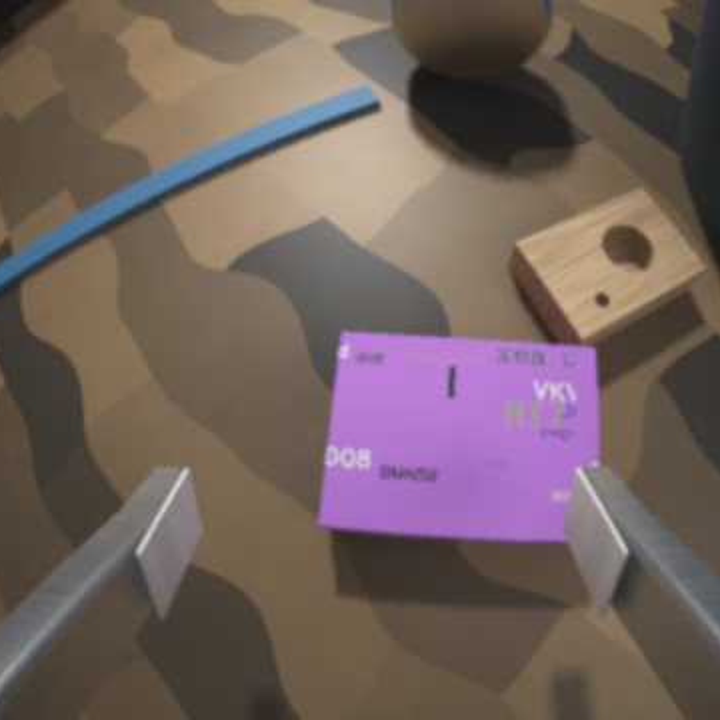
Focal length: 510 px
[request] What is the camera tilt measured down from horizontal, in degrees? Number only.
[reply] 68
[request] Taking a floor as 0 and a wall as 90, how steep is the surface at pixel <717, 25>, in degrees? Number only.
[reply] 85
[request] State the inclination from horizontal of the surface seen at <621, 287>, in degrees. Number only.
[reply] 0
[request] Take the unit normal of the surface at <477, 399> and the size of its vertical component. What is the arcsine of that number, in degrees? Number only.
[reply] 90
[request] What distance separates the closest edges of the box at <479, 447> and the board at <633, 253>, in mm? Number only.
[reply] 5
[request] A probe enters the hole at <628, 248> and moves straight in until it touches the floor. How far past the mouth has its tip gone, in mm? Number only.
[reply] 12
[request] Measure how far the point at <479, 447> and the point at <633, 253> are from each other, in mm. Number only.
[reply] 120
